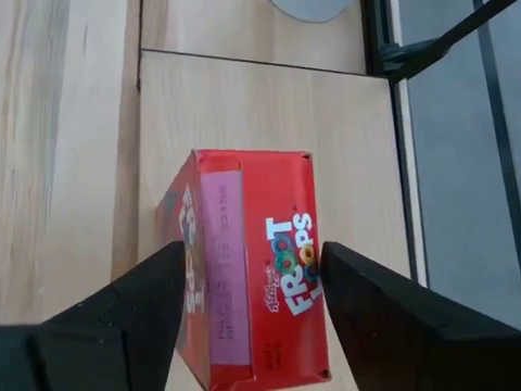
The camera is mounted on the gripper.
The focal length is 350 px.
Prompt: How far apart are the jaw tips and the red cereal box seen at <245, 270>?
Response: 15 millimetres

